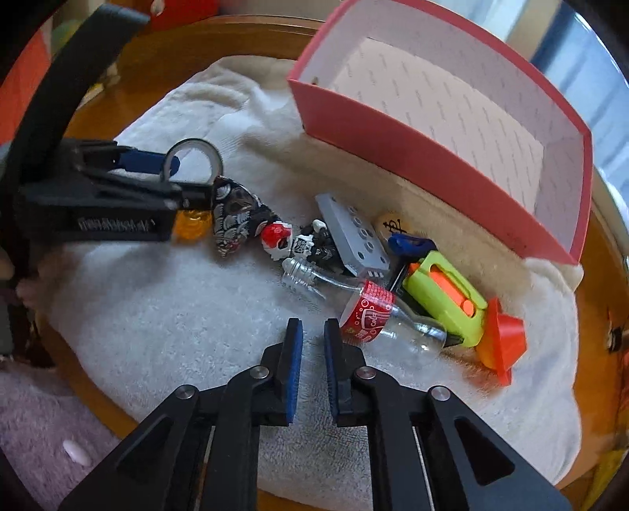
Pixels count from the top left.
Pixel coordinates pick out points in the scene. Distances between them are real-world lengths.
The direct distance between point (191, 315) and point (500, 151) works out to 314 mm.
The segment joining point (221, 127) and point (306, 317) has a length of 194 mm.
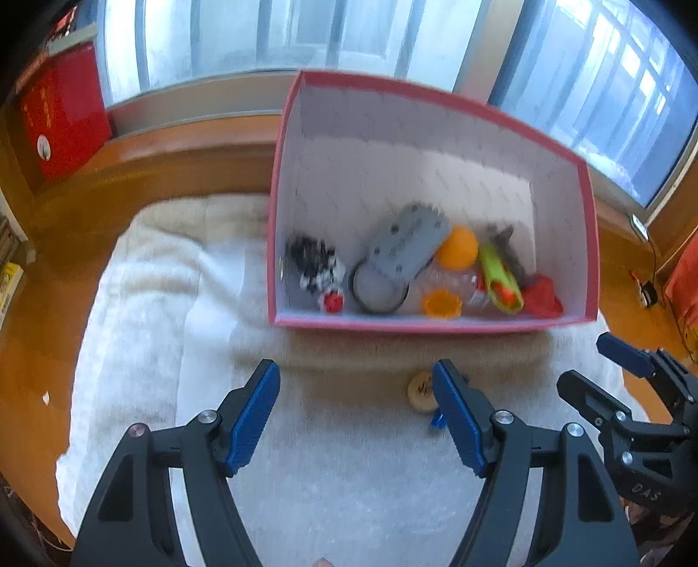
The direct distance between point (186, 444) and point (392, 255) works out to 167 mm.
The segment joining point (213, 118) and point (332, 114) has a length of 185 mm.
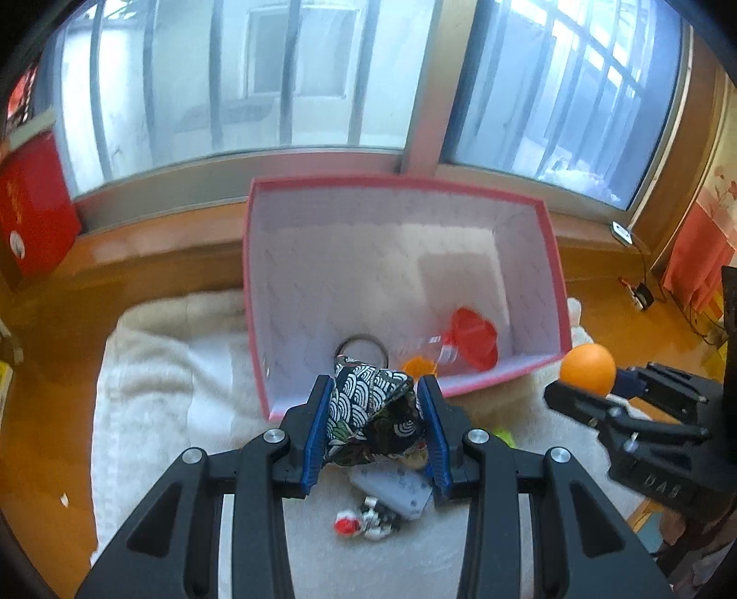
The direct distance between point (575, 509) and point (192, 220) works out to 378 mm.
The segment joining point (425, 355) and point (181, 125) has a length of 485 mm.
